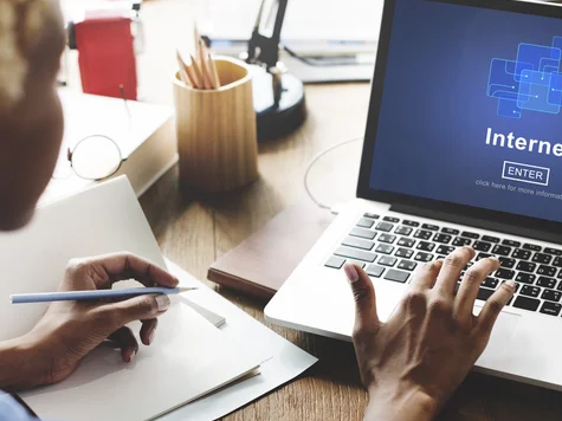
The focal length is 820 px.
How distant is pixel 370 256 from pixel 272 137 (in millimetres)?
437

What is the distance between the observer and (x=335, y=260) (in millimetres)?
1028

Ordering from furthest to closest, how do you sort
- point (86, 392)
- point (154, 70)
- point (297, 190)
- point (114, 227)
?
1. point (154, 70)
2. point (297, 190)
3. point (114, 227)
4. point (86, 392)

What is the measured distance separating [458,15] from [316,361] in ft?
1.55

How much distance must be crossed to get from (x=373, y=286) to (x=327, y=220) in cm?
27

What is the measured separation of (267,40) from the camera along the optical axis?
1.45 meters

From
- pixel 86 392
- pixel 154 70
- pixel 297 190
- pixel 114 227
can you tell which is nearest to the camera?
pixel 86 392

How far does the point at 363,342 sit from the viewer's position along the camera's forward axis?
34.8 inches

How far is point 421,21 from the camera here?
1.06 meters

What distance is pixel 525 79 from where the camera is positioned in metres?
1.02

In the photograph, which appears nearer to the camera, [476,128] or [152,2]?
[476,128]

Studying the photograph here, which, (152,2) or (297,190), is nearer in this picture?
(297,190)

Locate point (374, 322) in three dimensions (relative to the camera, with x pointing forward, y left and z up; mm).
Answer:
(894, -102, -122)

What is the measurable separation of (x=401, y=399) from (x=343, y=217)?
0.34 m

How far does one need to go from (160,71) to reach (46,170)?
98 centimetres

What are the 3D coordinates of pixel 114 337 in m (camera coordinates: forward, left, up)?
(0.94, 0.19, -0.14)

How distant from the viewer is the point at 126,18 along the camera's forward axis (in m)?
1.42

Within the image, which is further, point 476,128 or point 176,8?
point 176,8

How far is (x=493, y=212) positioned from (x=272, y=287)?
31 centimetres

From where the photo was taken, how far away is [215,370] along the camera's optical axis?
0.90m

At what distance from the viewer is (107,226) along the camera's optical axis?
103 cm

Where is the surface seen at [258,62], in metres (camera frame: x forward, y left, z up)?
(1.48, 0.04, 0.27)

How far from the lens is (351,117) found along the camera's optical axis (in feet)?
4.81
